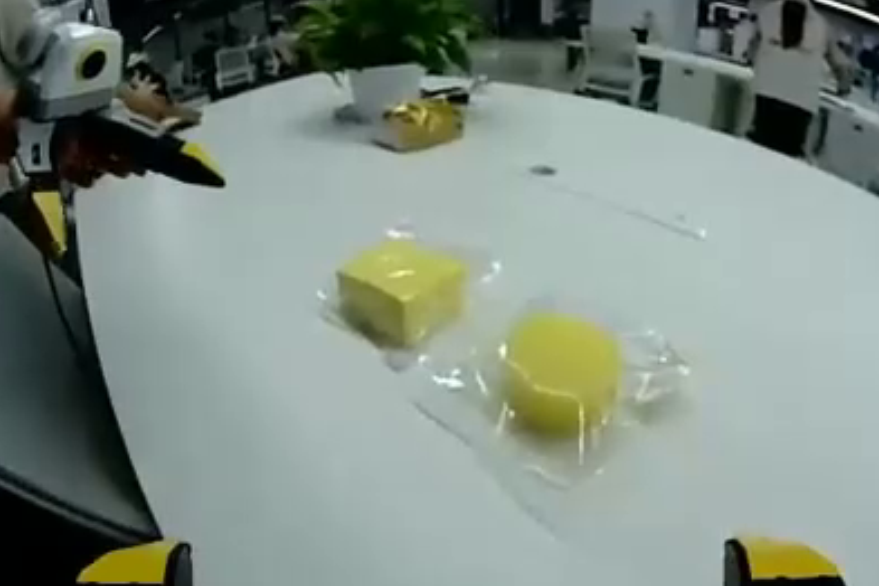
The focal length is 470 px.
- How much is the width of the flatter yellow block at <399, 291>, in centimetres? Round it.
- 10 cm
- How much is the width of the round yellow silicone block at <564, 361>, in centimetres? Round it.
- 7 cm
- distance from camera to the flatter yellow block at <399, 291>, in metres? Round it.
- 0.34 m
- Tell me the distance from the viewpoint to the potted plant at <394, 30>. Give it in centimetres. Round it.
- 73 cm
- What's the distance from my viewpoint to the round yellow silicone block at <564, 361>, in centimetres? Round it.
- 28 cm
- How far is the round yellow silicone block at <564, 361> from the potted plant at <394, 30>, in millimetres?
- 758 mm
